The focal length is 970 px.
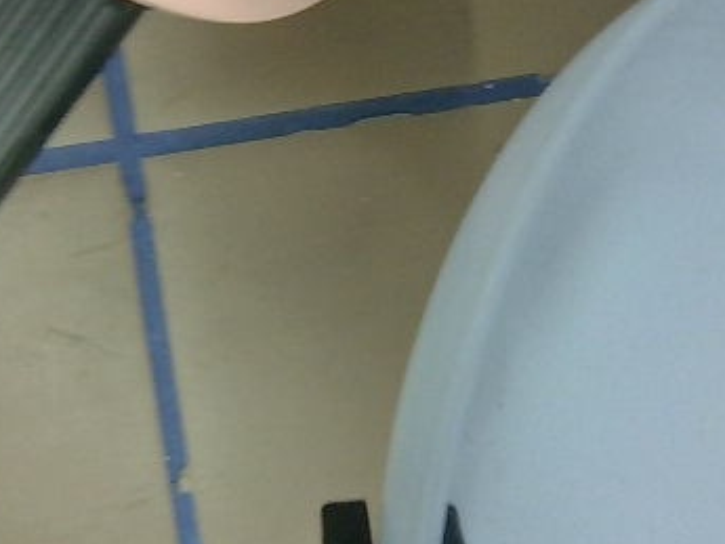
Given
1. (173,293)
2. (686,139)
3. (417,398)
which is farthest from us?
(173,293)

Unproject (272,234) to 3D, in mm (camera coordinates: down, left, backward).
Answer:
(-16, 38, -411)

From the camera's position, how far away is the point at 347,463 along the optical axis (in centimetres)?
45.1

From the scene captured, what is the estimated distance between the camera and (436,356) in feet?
0.45

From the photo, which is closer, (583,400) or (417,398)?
(417,398)

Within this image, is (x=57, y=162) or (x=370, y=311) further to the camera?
(x=370, y=311)

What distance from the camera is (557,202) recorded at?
172mm

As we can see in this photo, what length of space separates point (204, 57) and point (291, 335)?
12.6 centimetres

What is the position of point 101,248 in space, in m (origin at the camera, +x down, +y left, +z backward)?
(-0.010, 0.108, -0.399)

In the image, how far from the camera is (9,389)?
0.41 meters

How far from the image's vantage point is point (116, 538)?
44.0 centimetres

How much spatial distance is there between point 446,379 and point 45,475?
33.7 cm

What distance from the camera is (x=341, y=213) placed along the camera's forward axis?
41.4 centimetres

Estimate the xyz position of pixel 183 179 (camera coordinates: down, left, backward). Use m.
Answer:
(-0.038, 0.074, -0.397)

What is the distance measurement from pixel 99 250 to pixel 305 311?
0.301 feet

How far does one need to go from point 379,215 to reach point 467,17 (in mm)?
90

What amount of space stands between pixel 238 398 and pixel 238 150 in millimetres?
111

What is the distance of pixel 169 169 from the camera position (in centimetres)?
39.4

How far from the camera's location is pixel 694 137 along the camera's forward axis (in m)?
0.19

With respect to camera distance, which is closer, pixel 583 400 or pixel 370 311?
pixel 583 400

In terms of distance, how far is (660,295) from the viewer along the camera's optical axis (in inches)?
7.94

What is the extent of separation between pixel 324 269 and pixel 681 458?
220 millimetres

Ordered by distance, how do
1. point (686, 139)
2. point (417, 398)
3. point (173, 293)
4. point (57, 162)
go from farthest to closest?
point (173, 293) > point (57, 162) > point (686, 139) > point (417, 398)
